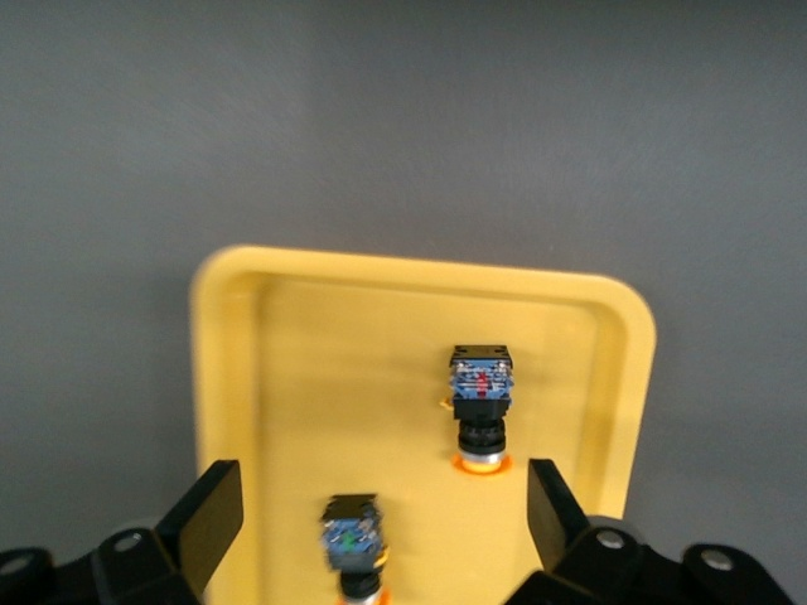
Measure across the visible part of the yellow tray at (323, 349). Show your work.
Real size ≈ 27.2 cm
Opposite edges: (197, 426), (638, 426)
Size in the image = 638 − 197 = 441 px
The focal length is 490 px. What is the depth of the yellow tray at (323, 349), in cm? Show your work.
Depth = focal length × real size ÷ size in the image = 490 × 27.2 ÷ 441 = 30.2 cm
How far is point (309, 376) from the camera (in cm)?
32.6
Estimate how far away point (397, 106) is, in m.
0.284
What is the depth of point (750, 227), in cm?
27.5
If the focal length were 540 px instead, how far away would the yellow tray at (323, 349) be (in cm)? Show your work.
Depth = focal length × real size ÷ size in the image = 540 × 27.2 ÷ 441 = 33.3 cm
